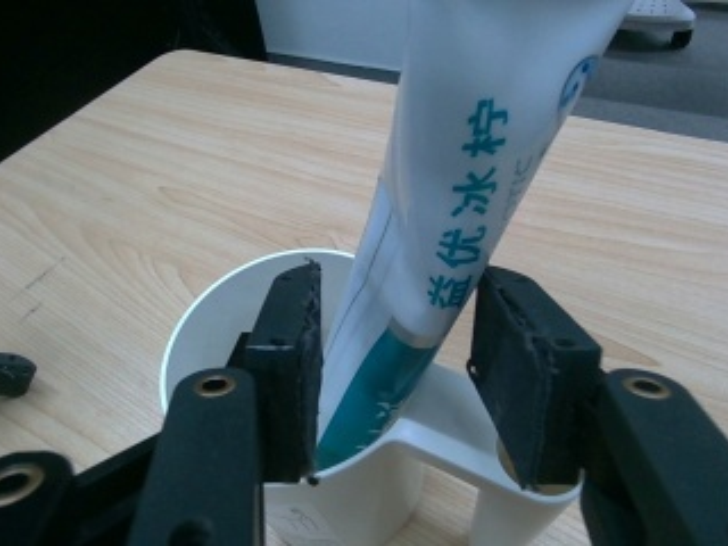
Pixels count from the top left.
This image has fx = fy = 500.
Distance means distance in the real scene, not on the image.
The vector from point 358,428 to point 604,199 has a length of 9.8 inches.
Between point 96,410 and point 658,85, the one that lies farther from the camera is point 658,85.
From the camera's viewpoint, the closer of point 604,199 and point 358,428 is point 358,428.
